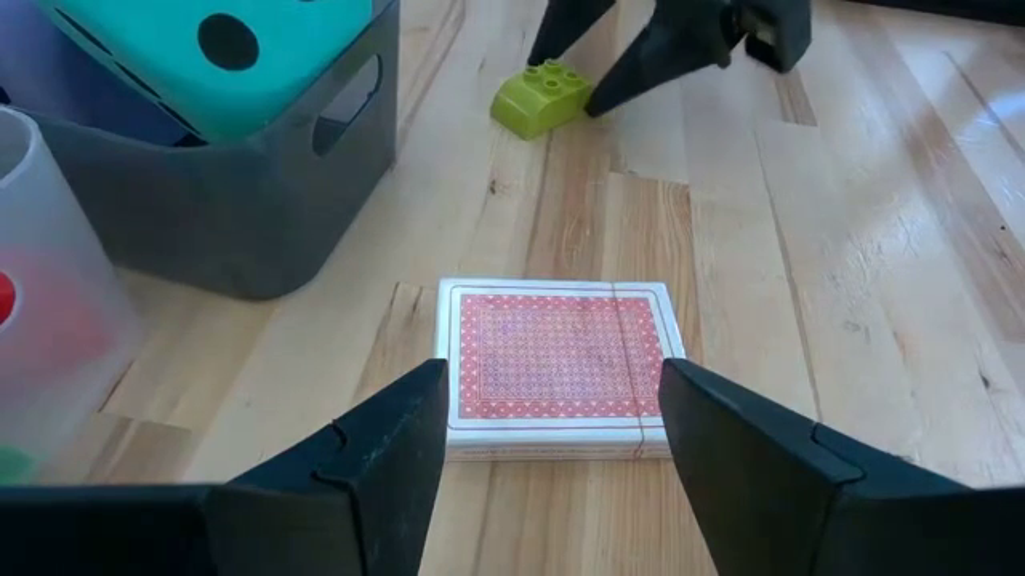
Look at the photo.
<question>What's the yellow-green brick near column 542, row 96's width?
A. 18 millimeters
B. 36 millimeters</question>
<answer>B</answer>
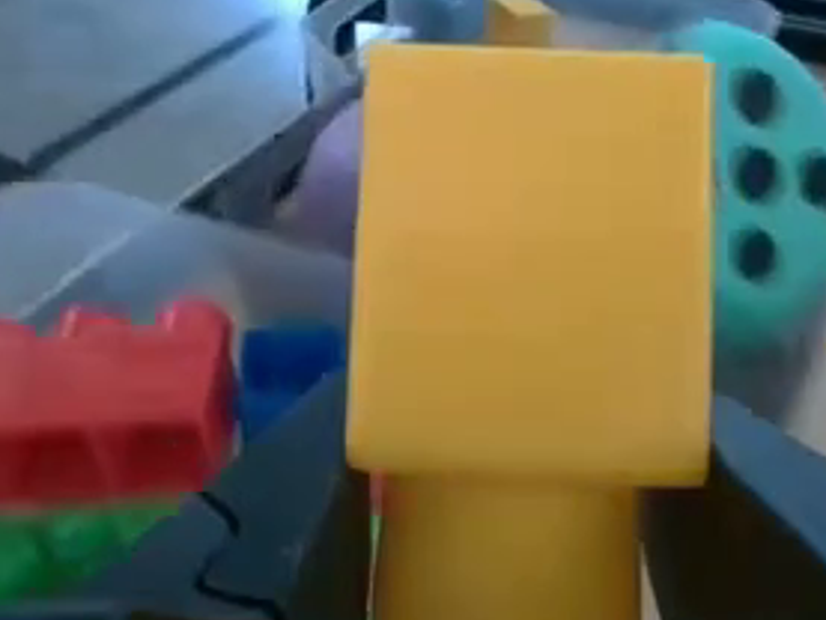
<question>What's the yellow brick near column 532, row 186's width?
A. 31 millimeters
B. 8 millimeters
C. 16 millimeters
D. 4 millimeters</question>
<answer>A</answer>
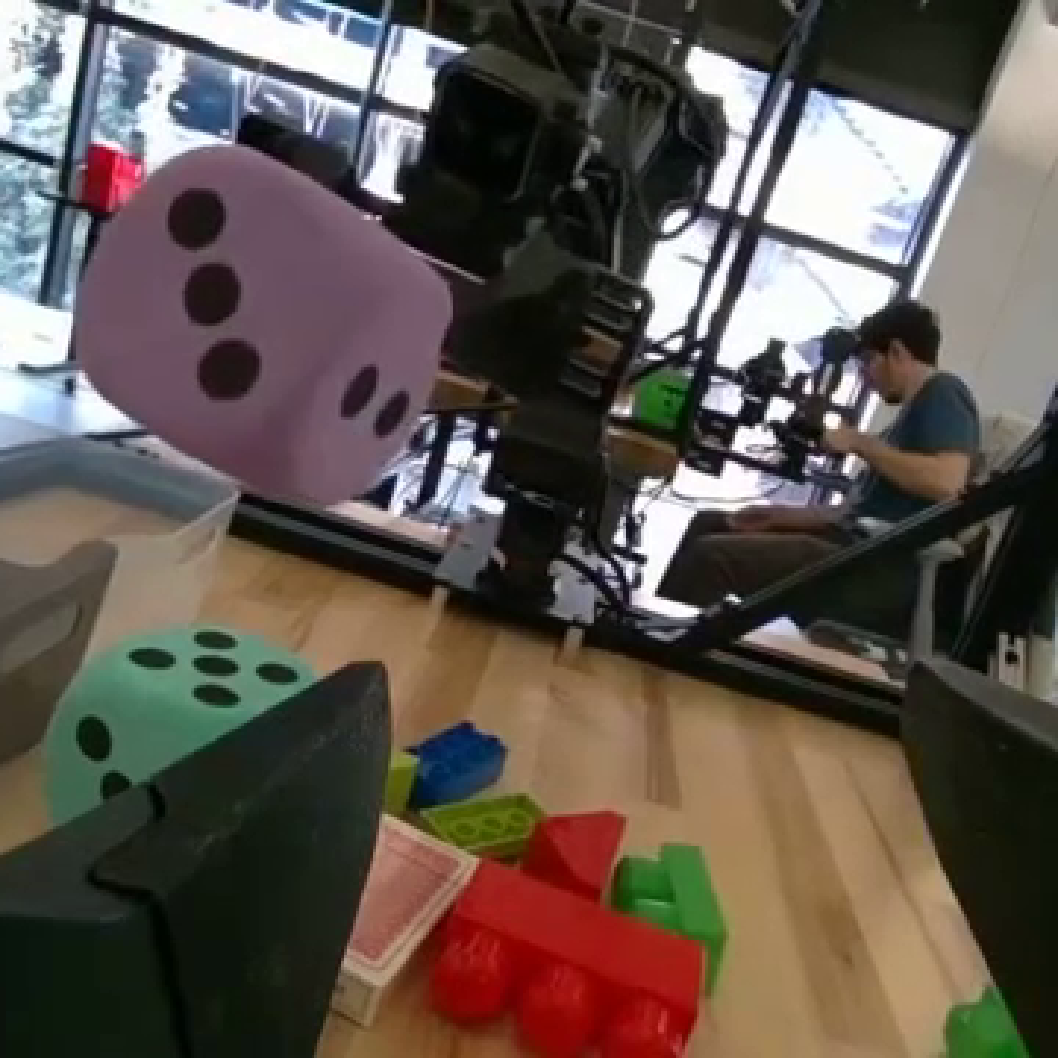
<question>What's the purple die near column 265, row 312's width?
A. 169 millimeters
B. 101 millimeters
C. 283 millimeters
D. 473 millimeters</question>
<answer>B</answer>
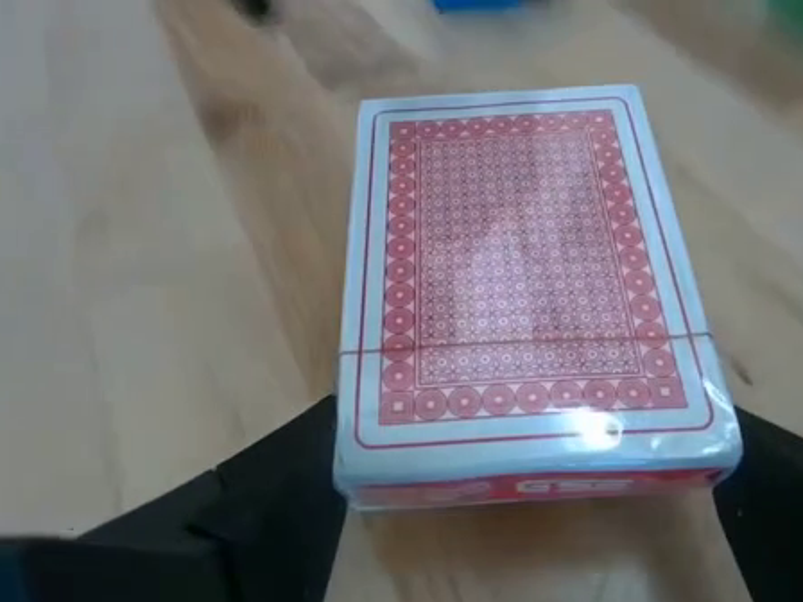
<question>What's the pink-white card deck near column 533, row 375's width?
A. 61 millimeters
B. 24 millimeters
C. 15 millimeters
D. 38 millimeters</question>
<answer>A</answer>
